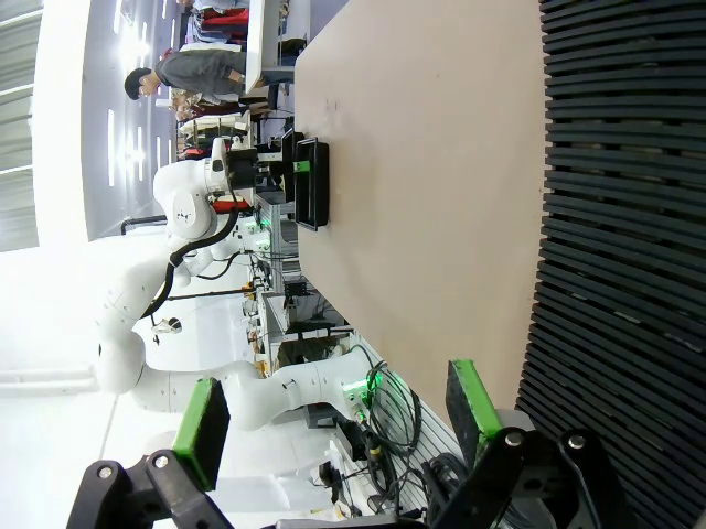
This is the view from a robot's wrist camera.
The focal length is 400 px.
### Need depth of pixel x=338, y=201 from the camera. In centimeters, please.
about 74.0 centimeters

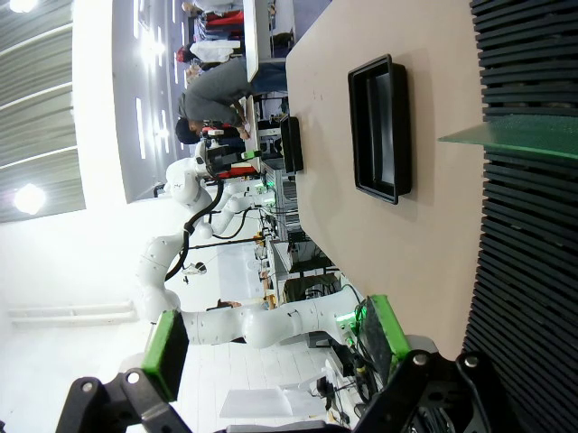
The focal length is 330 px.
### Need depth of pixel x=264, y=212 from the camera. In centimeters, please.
about 287.3 centimeters

